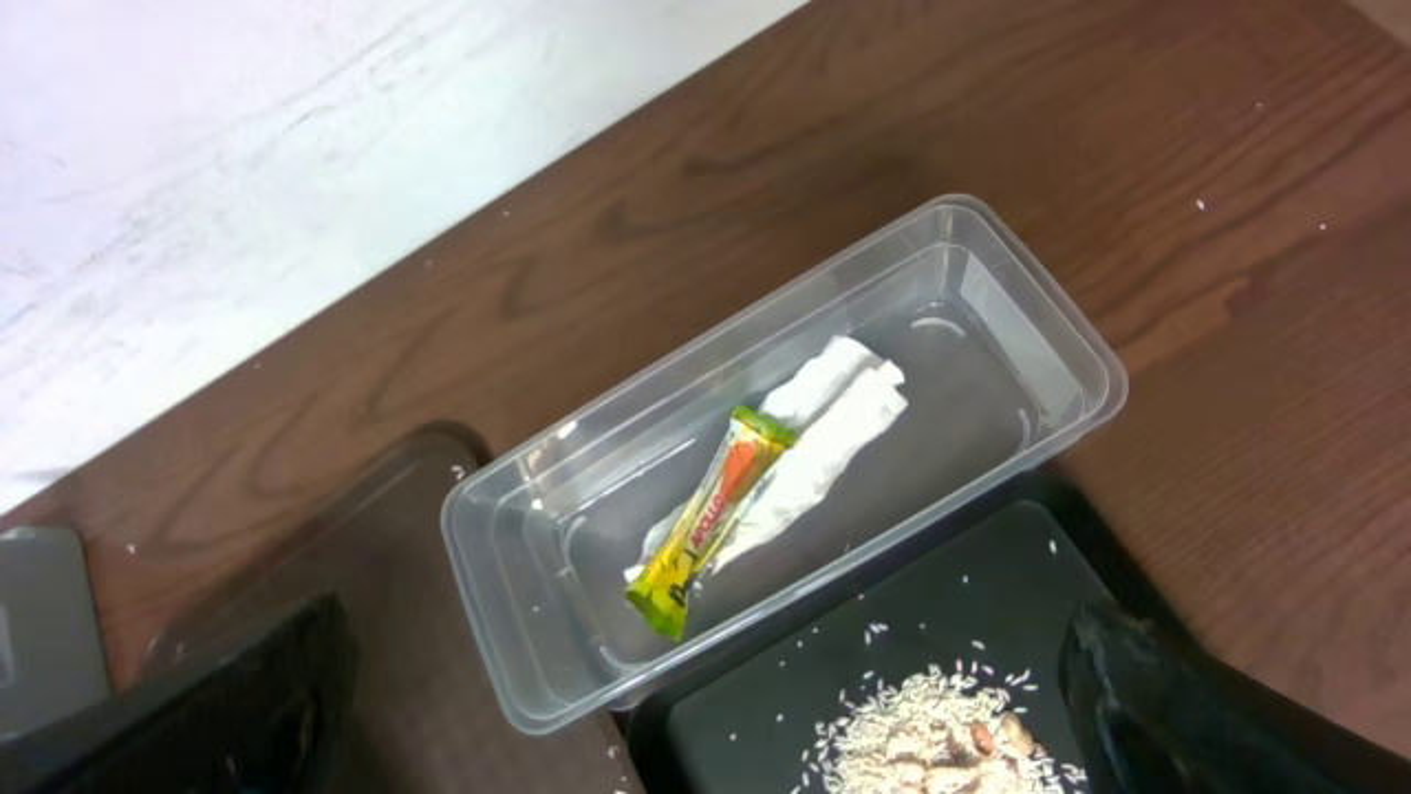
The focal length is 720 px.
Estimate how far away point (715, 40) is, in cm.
53.0
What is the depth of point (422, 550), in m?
0.486
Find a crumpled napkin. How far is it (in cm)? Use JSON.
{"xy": [827, 431], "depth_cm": 41.1}
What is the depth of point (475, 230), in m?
0.556
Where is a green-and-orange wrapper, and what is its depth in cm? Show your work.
Location: (711, 519)
Endpoints: (648, 622), (769, 414)
Size in pixels = √((769 − 648)² + (622 − 414)²) = 241 px
True size ≈ 13.8 cm
Depth = focal length × true size / size in pixels = 720 × 13.8 / 241 = 41.2 cm
